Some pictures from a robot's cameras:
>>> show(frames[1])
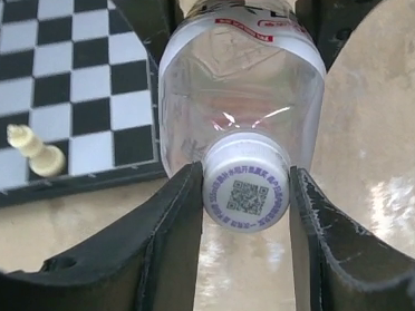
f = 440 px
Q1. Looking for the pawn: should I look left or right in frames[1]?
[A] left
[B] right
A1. [A] left

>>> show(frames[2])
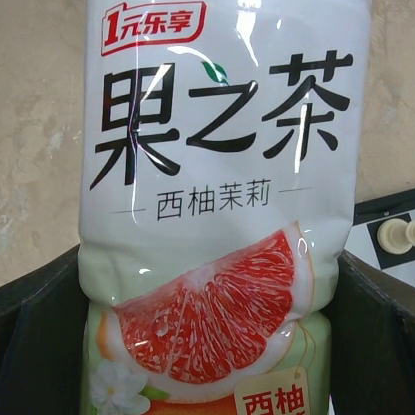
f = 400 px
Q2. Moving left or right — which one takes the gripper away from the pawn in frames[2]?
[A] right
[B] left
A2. [B] left

